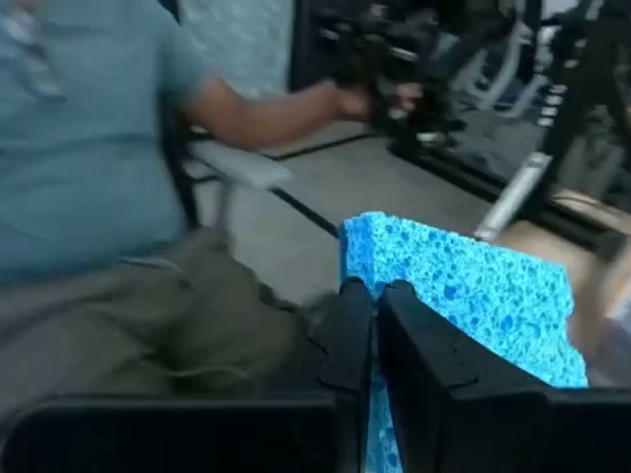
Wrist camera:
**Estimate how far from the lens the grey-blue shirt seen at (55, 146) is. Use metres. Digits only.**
0.596

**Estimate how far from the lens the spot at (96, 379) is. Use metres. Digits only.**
0.558

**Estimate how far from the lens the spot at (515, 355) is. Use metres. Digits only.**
0.136

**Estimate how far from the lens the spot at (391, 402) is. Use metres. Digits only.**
0.093

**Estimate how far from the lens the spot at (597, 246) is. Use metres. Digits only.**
0.544

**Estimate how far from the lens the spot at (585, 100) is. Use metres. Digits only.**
0.534

